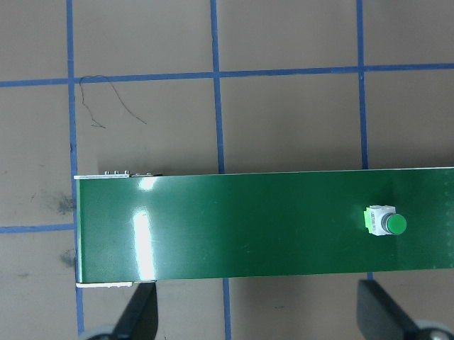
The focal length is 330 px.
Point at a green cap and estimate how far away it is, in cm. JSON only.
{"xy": [396, 222], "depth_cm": 42.8}
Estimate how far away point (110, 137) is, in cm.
54.2
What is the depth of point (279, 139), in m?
0.55
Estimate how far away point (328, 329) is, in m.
0.54
